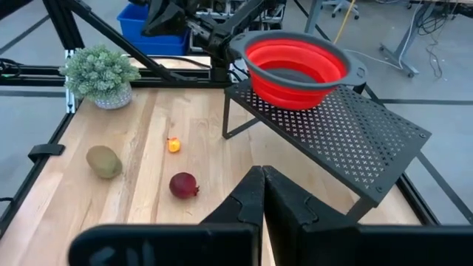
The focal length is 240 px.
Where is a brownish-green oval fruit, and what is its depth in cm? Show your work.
Pixel: (104, 162)
Edge pixels: (93, 147), (114, 176)
Size in pixels = sqrt((114 - 93)**2 + (176 - 147)**2) = 36 px
Physical size ~ 6.8 cm
Distance = focal length * physical size / size in pixels = 240 * 6.8 / 36 = 45.3 cm
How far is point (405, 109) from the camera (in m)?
2.207
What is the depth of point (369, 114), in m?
0.447
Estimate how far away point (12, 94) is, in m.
1.889
